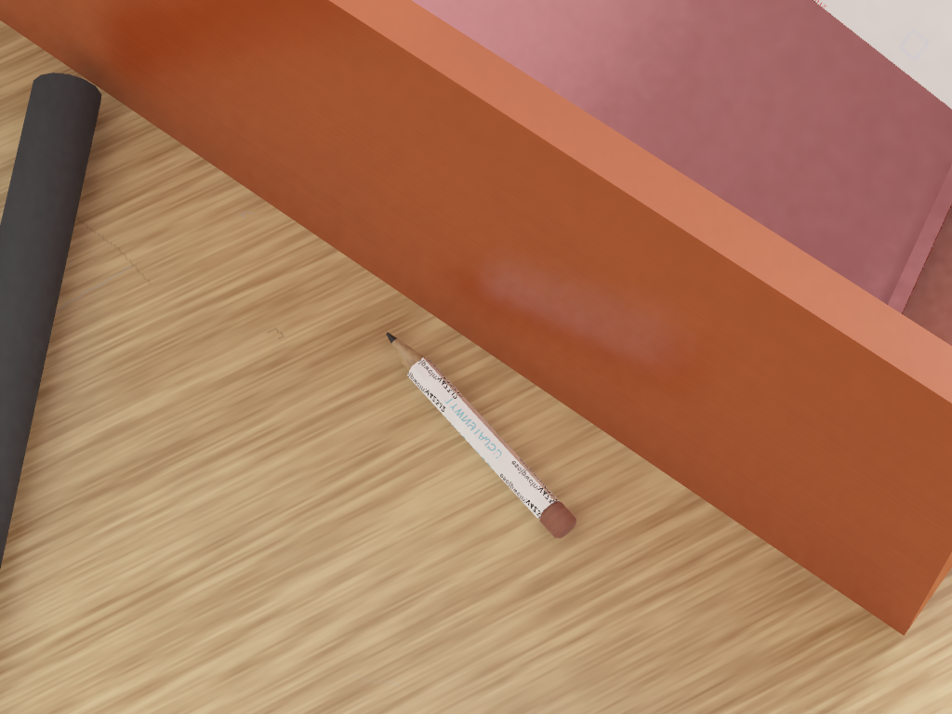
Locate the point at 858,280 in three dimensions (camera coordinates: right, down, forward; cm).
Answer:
(13.2, -2.7, 78.3)

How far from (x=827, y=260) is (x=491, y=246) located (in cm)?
14.4

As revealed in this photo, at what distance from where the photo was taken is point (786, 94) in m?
0.814

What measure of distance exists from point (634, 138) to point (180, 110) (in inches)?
6.32

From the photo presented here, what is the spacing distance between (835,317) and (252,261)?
0.264 meters

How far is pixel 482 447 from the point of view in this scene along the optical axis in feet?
2.484

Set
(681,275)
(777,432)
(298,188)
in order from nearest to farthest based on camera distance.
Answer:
(681,275)
(777,432)
(298,188)

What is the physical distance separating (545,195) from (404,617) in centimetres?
16.7

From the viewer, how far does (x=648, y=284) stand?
65.1 centimetres

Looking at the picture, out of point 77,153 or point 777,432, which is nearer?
point 777,432

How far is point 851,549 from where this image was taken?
70.9cm

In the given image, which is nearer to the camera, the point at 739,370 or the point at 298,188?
the point at 739,370

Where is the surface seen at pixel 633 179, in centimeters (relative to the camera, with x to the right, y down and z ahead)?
(4.3, -4.8, 61.4)

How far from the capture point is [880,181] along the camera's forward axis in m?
0.799

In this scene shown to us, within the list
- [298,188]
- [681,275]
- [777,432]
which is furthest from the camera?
[298,188]

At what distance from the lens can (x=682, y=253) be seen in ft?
2.033

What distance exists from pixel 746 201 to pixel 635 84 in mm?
61

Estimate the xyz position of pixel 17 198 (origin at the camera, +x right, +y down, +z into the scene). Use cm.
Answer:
(-15.8, -5.5, 77.9)

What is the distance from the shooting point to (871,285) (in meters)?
0.783

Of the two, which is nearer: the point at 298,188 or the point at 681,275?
the point at 681,275

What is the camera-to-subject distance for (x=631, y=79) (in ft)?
2.679

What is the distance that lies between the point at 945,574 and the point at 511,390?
0.157 meters

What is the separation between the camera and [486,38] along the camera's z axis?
824 millimetres
